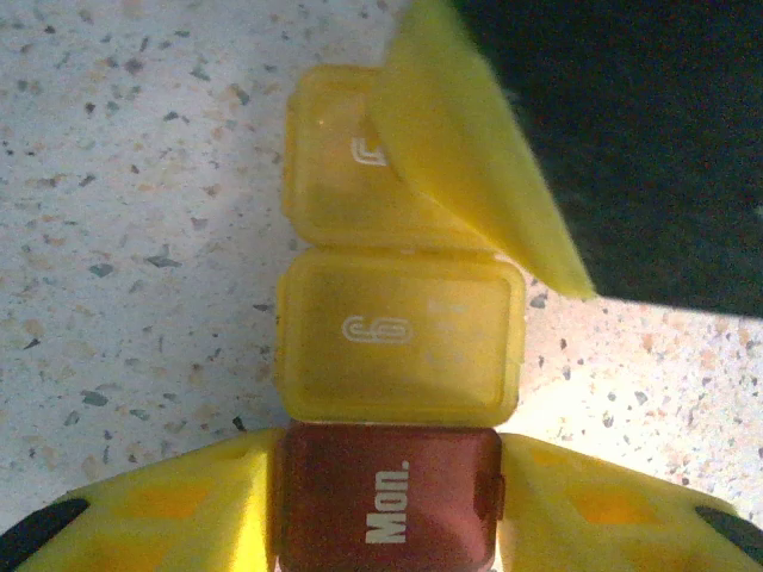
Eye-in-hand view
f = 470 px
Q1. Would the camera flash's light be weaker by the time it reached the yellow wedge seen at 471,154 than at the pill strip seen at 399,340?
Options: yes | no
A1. no

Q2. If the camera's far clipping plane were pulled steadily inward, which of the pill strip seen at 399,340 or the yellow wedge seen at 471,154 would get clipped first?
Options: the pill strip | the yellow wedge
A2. the pill strip

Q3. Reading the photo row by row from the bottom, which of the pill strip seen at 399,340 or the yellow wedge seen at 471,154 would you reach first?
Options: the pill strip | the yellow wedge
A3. the pill strip

